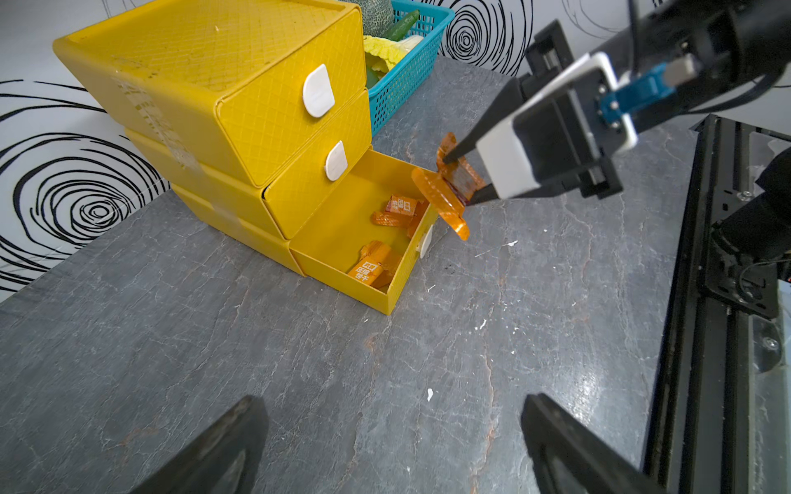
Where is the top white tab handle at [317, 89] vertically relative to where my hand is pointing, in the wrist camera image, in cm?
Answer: The top white tab handle at [317, 89] is 9.6 centimetres up.
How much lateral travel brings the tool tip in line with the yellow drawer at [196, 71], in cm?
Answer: It's 15.3 centimetres to the left.
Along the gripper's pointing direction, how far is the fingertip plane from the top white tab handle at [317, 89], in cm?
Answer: 22.0 centimetres along the approach axis.
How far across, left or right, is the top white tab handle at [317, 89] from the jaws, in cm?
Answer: Looks like 6.7 centimetres to the left.
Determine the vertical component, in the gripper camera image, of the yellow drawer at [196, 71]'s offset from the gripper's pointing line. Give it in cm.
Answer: Offset is 10.7 centimetres up.
